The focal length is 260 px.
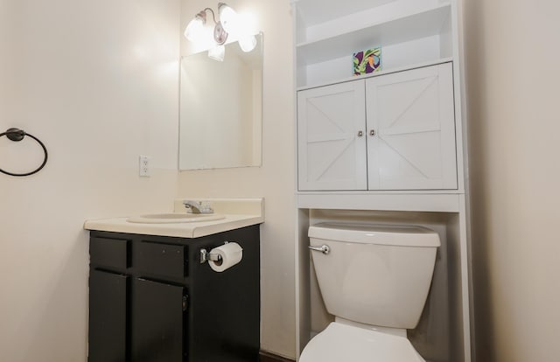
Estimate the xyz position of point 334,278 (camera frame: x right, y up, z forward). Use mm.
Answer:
(226, -403, 1055)

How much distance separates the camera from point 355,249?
39.8 inches

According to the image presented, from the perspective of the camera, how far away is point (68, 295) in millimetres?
1097

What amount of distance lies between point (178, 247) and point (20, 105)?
32.4 inches

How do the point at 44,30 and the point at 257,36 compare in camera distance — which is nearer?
the point at 44,30

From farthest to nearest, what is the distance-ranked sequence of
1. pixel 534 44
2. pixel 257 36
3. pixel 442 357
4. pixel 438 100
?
1. pixel 257 36
2. pixel 442 357
3. pixel 438 100
4. pixel 534 44

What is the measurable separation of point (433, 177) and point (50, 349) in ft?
5.43

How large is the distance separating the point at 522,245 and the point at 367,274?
18.8 inches

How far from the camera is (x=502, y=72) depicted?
31.6 inches

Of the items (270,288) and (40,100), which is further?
(270,288)

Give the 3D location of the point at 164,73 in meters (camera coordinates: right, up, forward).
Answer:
(-0.72, 0.67, 1.58)

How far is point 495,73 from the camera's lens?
85cm

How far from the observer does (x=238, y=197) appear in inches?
58.3

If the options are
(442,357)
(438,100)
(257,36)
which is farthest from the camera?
(257,36)

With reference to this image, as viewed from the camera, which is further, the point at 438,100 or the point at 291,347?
the point at 291,347

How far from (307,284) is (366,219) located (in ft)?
1.44

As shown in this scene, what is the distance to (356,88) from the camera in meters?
1.07

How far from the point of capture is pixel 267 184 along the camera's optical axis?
55.6 inches

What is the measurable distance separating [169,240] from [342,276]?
69 centimetres

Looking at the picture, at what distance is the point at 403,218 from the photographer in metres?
1.21

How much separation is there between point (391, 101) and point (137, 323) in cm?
134

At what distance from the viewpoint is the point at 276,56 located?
143 centimetres

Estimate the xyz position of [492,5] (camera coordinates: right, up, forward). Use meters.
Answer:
(0.71, 0.59, 0.86)
